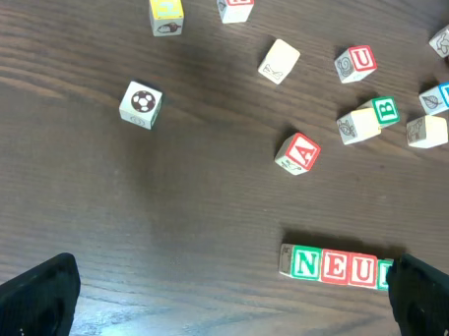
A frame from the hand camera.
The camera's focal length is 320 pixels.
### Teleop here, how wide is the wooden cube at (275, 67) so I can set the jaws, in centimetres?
2.9 centimetres

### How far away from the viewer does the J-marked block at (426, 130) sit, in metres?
0.360 metres

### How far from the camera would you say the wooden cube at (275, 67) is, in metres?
0.339 metres

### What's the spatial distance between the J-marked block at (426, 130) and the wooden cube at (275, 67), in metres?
0.188 metres

